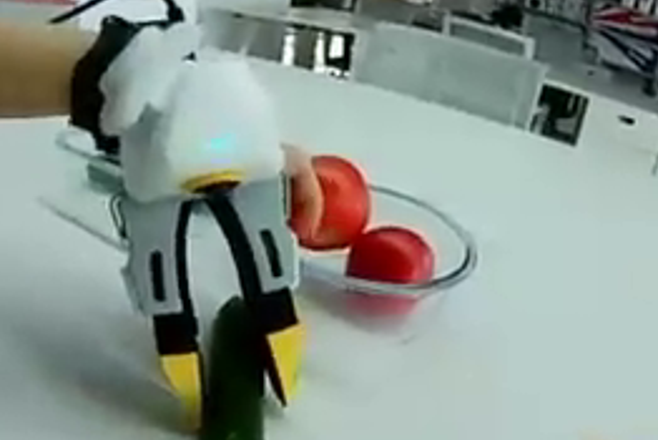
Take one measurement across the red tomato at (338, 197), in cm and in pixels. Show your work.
Physical span ≈ 6.7 cm
Edge pixels: (331, 246), (345, 159)
Apparent span = √((345 - 331)² + (246 - 159)²) = 88 px
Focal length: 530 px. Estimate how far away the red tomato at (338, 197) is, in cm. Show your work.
Distance = focal length × physical span / apparent span = 530 × 6.7 / 88 = 40.4 cm
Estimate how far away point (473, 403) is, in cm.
31.5
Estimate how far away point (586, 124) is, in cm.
203.2
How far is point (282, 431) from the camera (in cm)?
28.6
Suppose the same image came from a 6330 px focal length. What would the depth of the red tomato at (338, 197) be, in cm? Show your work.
Distance = focal length × physical span / apparent span = 6330 × 6.7 / 88 = 481.9 cm
